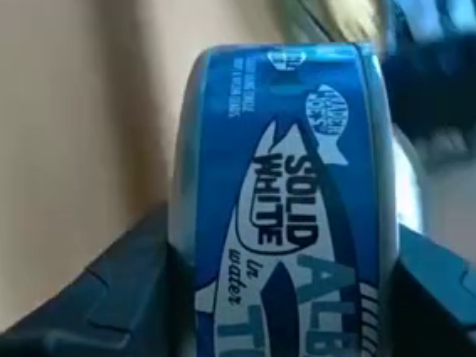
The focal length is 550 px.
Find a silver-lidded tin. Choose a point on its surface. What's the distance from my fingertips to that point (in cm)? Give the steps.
Where the fingertips would meet: pixel (270, 224), depth ≈ 10.9 cm
Silver-lidded tin: pixel (283, 223), depth ≈ 7.7 cm
Ahead = object depth - fingertip depth = 7.7 - 10.9 = -3.2 cm
Right of the fingertips ≈ -0.1 cm
Down from the fingertips ≈ -0.6 cm
Straight-line distance = √(ahead² + right² + down²) = √((-3.2)² + (-0.1)² + (-0.6)²) = 3.3 cm
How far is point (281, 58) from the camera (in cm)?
9.0
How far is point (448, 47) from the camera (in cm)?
258.6
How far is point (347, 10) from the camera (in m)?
0.301
